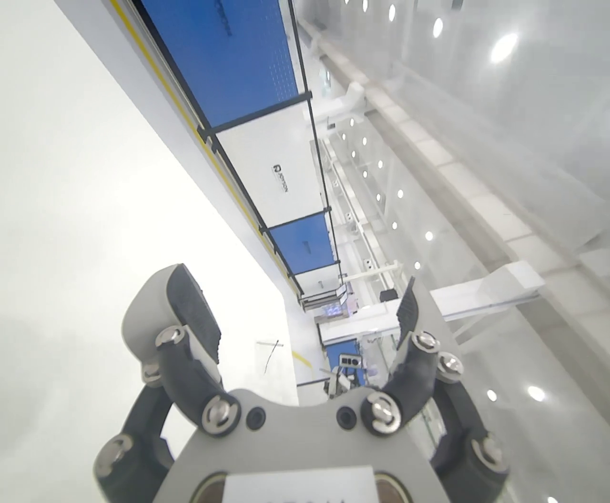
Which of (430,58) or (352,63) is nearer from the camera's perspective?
(430,58)

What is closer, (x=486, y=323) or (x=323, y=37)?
(x=486, y=323)

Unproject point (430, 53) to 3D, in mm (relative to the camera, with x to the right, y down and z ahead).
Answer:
(1814, -2971, 2933)

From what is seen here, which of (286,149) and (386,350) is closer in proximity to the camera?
(286,149)

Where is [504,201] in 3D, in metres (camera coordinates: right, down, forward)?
(2.592, -0.812, 2.696)

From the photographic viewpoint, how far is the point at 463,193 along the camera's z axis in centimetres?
302.2

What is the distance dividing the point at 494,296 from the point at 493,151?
1.816 m

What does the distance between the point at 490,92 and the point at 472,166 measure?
883 mm

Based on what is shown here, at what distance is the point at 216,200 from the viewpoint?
204.3 cm

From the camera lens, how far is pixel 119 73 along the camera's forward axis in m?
1.163

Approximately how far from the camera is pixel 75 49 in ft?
0.812

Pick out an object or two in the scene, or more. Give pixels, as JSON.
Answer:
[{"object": "zip tie", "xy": [271, 353]}]

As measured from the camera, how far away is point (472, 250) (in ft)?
10.856

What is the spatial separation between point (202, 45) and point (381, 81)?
157.14 inches

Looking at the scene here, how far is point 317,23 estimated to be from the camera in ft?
16.984

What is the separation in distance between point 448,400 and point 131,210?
14.58 inches

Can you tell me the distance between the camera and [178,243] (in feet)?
1.211

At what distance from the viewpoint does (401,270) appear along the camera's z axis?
4.744 meters
